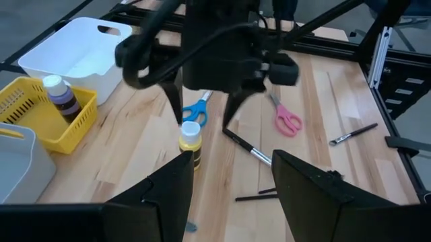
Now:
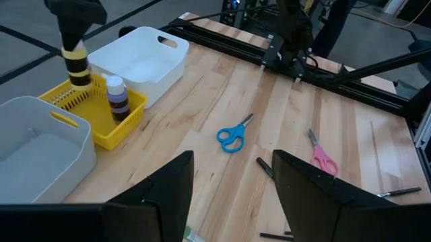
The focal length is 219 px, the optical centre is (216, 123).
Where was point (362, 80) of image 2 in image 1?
[315, 33]
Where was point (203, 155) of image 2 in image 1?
[169, 138]
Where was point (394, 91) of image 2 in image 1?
[346, 39]
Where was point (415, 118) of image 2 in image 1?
[367, 61]
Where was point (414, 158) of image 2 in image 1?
[370, 98]
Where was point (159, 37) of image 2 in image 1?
[99, 27]
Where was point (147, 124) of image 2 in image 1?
[105, 119]
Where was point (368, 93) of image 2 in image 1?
[322, 44]
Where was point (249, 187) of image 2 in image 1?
[219, 158]
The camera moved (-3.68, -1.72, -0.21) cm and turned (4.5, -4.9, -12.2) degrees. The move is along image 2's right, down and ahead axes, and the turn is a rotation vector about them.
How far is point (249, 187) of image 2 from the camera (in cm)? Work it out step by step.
Match in image 1: (219, 158)
Lens distortion: small
Corrected for the turn = (219, 158) rotated by (-4.5, 4.9, 12.2) degrees = (228, 178)
Parallax in x = 228 - 249 = -21 px
Pixels from centre = 228 - 216 = 12 px
Depth = (focal length * move right - pixels from centre * move ahead) / parallax = (219 * (-3.68) - 12 * (-0.21)) / (-21) = (-805.92 - (-2.52)) / (-21) = -803.4 / (-21) = 38.3 cm
